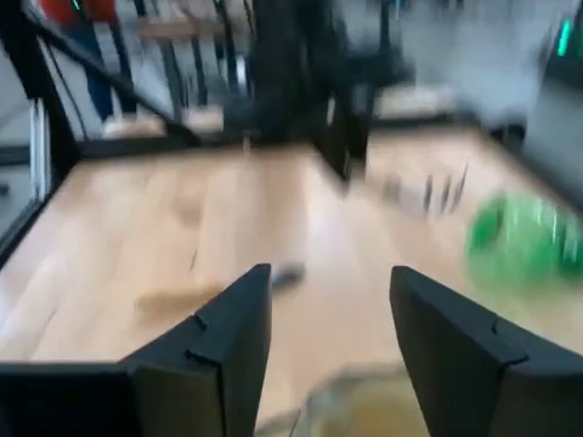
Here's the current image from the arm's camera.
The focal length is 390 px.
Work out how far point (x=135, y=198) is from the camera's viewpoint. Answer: 0.57 metres
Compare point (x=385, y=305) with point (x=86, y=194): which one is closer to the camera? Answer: Point (x=385, y=305)
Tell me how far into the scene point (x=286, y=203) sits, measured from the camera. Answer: 0.55 metres
